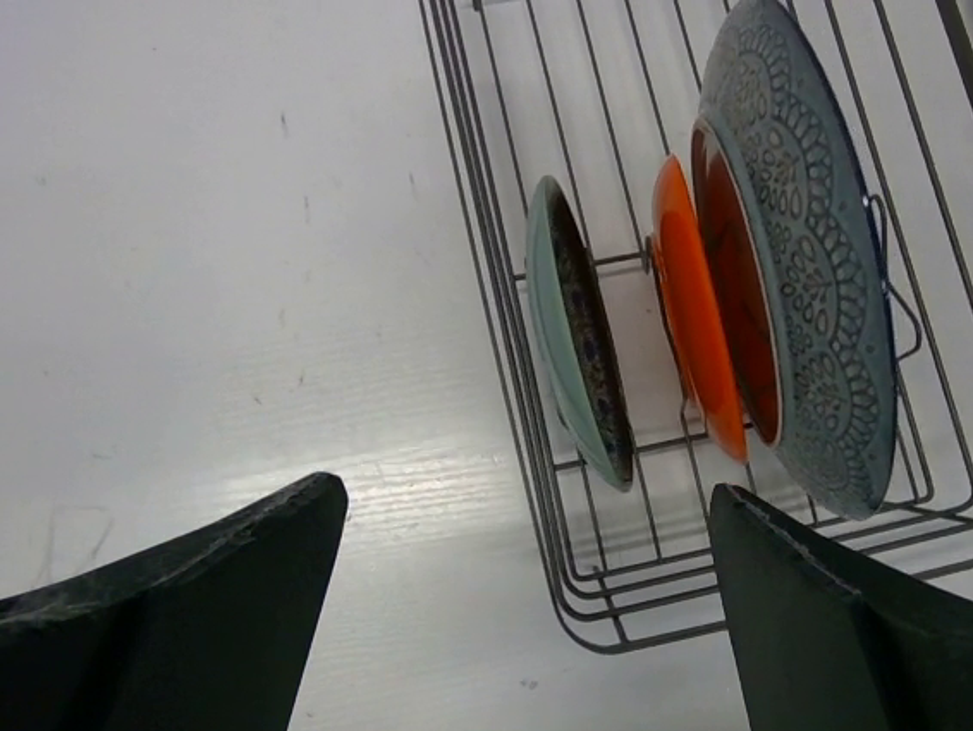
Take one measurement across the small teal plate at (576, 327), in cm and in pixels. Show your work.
Actual span: about 12.7 cm
Opposite edges: (534, 188), (606, 482)
Apparent span = sqrt((606 - 534)^2 + (482 - 188)^2) = 303 px
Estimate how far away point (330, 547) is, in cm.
14.6
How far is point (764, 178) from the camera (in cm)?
21.6
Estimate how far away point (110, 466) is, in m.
0.368
